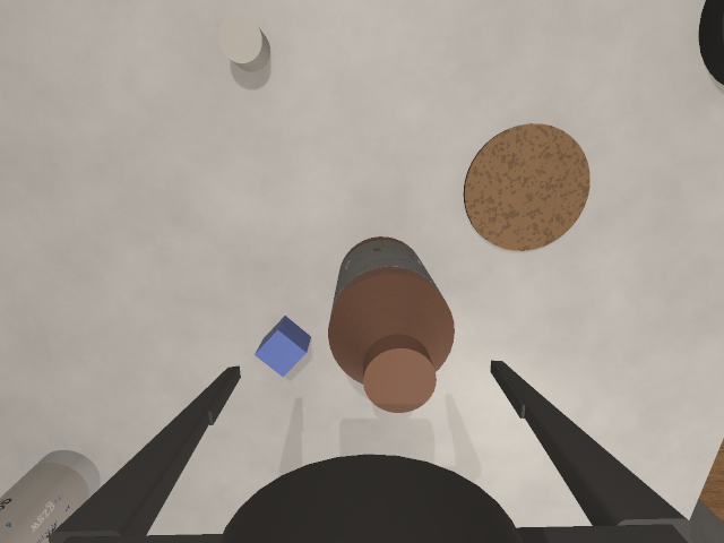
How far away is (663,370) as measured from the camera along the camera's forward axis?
318 millimetres

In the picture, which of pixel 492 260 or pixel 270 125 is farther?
pixel 492 260

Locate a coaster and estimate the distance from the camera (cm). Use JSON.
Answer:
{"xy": [526, 187], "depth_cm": 27.3}

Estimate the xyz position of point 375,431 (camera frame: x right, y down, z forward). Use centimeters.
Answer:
(1.1, 14.0, 33.4)

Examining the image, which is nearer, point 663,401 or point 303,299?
point 303,299

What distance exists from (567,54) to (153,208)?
0.308 meters

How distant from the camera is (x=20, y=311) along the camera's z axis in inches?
11.87

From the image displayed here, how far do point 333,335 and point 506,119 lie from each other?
0.633 ft

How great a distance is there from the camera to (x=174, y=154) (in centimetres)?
27.0

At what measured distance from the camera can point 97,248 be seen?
0.288m

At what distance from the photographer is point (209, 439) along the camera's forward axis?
0.335 m

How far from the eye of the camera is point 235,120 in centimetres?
26.4

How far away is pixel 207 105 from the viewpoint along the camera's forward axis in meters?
0.261

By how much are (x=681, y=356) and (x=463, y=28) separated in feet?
1.018

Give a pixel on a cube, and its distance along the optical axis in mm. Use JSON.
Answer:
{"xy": [283, 346], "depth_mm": 280}

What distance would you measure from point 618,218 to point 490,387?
0.165 metres

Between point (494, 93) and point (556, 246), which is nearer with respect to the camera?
point (494, 93)

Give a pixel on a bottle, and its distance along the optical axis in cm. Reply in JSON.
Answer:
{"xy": [389, 324], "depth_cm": 17.1}

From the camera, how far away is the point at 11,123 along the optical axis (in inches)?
10.38

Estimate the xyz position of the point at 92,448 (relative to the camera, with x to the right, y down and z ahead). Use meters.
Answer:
(-0.239, 0.157, 0.337)
